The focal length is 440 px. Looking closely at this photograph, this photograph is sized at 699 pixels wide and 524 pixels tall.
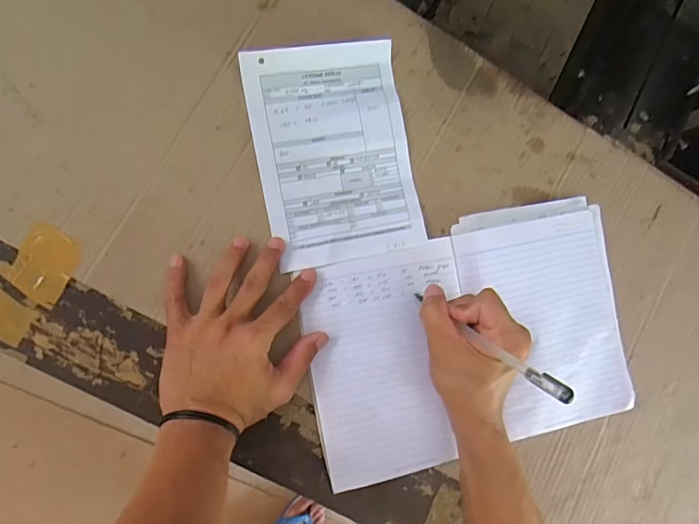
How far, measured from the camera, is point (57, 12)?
39.7 centimetres

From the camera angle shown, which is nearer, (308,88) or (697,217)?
(308,88)

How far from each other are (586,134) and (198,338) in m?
0.438

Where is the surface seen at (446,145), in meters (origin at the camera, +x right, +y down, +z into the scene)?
(0.099, -0.119, 0.451)

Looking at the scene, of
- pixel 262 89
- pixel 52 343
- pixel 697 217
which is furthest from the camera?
pixel 697 217

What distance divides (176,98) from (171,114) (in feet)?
0.052

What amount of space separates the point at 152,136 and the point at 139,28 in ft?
0.343

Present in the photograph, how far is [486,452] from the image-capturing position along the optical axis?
361mm

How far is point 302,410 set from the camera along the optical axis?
1.333ft

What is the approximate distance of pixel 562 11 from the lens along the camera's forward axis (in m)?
1.481

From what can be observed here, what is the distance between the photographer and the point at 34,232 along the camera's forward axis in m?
0.376

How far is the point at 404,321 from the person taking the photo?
16.78 inches

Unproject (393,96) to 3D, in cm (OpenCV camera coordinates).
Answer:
(4.4, -16.5, 44.1)

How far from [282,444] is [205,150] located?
279 mm

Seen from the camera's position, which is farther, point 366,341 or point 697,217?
point 697,217

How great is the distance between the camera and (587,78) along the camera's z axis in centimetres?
49.0

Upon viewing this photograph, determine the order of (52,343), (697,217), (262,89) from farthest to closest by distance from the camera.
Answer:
(697,217) → (262,89) → (52,343)

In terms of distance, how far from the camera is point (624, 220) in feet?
1.570

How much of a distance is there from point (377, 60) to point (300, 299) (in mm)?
247

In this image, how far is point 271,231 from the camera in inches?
16.31

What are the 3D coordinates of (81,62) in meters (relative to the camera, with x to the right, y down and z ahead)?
(-0.241, -0.179, 0.398)

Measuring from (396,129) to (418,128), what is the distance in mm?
27
